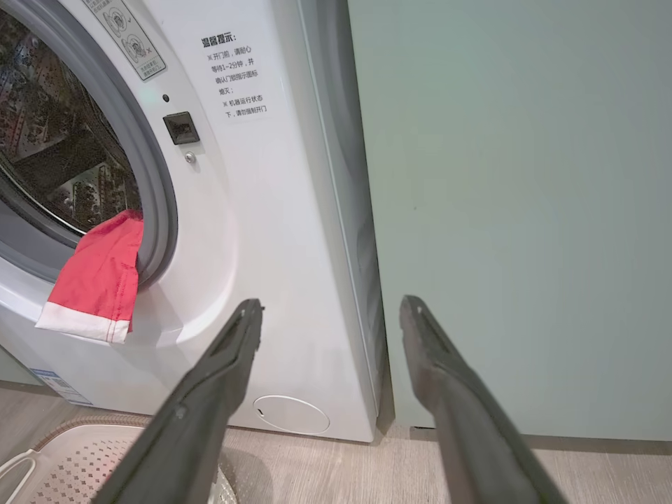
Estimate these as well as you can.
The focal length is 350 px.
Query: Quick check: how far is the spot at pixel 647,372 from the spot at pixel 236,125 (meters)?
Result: 0.421 meters
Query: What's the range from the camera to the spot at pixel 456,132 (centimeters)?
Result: 21.5 centimeters
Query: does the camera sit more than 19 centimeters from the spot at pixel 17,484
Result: yes
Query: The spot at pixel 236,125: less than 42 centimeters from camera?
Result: yes
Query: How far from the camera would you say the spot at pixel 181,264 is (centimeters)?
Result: 35.6 centimeters
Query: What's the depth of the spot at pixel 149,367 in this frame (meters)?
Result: 0.470 meters
